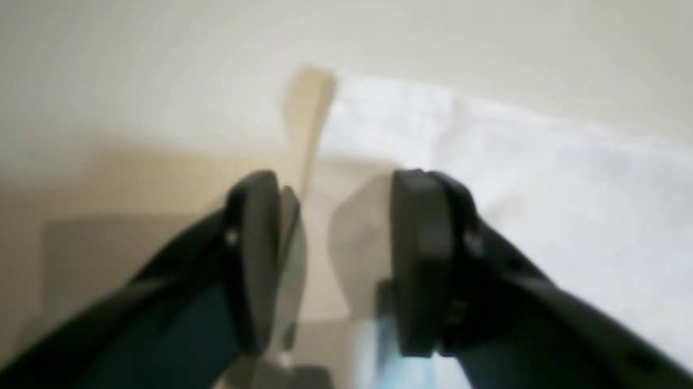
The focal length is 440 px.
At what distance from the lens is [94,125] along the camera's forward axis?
0.120 metres

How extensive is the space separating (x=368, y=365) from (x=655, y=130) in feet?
0.325

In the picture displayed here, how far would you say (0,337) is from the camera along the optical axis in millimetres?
117

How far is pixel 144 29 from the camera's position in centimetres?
12.2

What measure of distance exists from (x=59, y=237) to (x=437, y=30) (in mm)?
118

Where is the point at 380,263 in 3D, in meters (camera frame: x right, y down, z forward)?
(0.009, 0.019, 0.120)

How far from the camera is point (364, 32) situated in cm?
12.1

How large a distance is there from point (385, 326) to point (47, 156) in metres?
0.104

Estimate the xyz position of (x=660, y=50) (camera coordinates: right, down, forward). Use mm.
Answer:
(82, -38, 116)

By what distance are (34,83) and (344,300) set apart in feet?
0.344

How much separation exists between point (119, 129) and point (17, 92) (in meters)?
0.032

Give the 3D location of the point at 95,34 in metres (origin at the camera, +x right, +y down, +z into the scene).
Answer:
(-0.069, -0.044, 0.122)

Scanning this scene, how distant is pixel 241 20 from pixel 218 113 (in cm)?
2.6

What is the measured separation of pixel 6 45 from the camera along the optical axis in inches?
4.88

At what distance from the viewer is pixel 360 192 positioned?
0.121 m

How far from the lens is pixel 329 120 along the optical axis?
120 millimetres

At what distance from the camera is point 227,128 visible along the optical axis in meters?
0.119

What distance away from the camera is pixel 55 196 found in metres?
0.120
